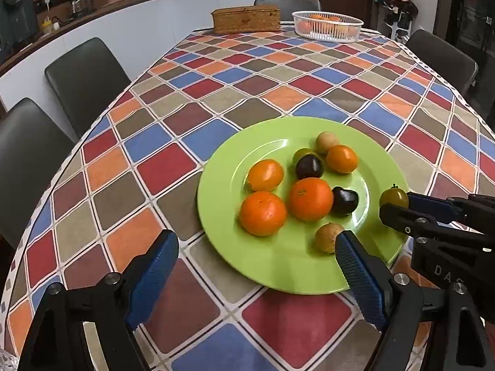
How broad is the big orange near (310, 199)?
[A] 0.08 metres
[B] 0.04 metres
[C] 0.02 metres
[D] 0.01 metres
[B]
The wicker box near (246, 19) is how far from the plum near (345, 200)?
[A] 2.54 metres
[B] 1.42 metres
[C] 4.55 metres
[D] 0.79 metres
[D]
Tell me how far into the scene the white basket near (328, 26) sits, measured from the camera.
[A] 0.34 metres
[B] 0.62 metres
[B]
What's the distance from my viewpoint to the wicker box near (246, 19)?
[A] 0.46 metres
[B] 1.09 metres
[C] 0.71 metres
[C]
